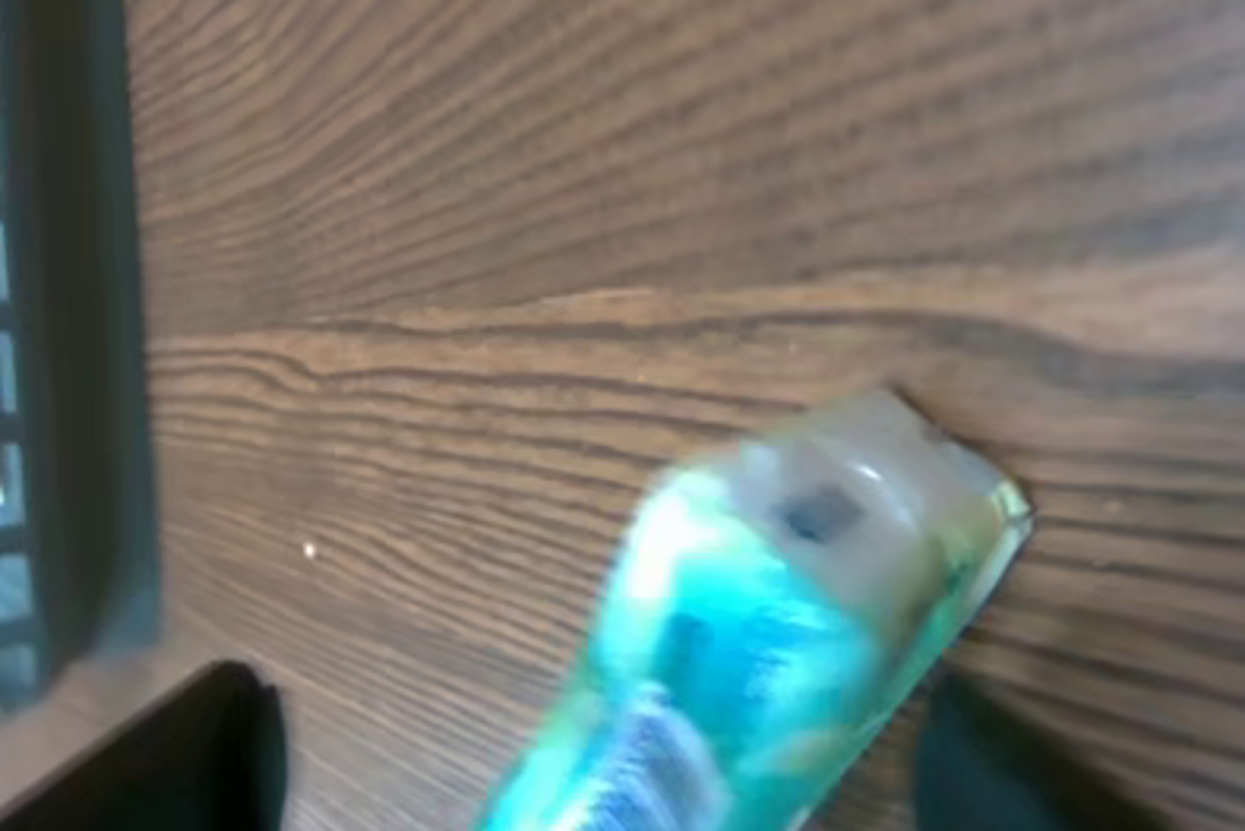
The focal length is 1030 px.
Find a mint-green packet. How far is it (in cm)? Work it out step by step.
Location: (823, 541)
Edge pixels: (606, 592), (836, 781)
Apparent size = √((836 − 606)² + (781 − 592)²) = 298 px
Actual size ≈ 3.1 cm
Depth = focal length × actual size ÷ apparent size = 1030 × 3.1 ÷ 298 = 10.7 cm
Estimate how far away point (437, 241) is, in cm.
22.3
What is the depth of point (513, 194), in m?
0.20
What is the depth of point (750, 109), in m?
0.16
